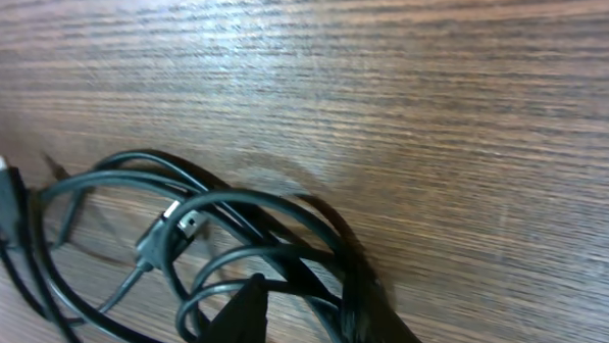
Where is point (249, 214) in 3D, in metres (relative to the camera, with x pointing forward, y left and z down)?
(0.109, 0.018, 0.014)

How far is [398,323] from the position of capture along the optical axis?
2.58 inches

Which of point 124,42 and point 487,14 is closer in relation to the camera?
point 487,14

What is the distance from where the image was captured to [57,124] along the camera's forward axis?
0.137 m

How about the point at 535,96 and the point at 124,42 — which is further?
the point at 124,42

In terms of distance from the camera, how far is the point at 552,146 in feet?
0.232

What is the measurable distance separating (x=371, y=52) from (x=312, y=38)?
0.051 feet

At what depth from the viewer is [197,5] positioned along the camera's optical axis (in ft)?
0.301

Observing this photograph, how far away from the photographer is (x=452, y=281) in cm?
9.2

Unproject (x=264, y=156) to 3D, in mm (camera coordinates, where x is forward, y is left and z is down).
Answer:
(102, 12, -5)

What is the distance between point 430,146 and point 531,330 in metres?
0.058

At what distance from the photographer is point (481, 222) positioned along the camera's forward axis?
0.272 feet

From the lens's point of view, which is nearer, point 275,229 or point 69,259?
point 275,229

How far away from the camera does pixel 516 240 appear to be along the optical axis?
0.266 ft

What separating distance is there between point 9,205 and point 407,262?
172 millimetres

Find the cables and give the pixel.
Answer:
(242,203)

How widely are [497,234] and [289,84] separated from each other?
0.066 m

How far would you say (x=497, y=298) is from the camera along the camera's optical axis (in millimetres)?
89
